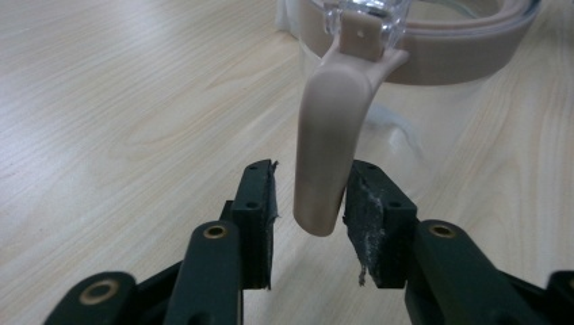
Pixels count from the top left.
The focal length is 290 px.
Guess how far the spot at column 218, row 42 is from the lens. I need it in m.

I'd estimate 0.265 meters.

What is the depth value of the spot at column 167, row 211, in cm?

It's about 15.3 centimeters away.

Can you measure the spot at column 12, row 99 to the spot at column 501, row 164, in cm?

It's about 33.4 centimeters.

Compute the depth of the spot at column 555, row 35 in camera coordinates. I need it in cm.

I'd say 26.3 centimeters.

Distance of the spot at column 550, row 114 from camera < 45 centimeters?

Yes

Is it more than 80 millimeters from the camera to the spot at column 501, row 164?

Yes

